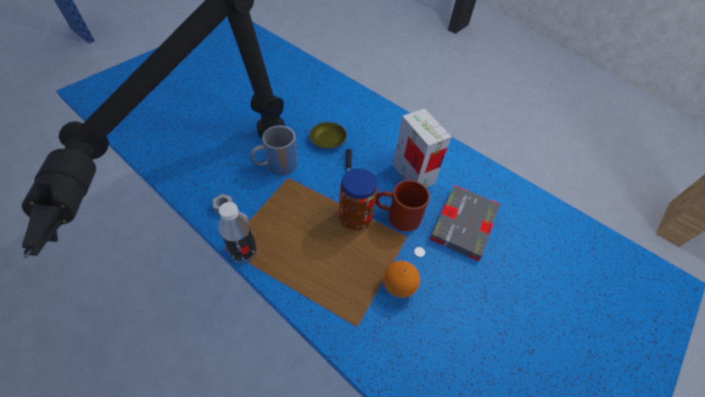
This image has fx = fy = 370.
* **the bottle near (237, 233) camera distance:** 65.7 cm
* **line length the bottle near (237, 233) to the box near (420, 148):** 40.6 cm
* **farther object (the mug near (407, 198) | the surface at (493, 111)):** the surface at (493, 111)
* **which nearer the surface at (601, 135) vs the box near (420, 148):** the box near (420, 148)
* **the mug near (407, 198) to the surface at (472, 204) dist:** 14.6 cm
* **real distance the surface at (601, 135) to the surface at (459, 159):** 185.4 cm
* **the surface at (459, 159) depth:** 94.9 cm
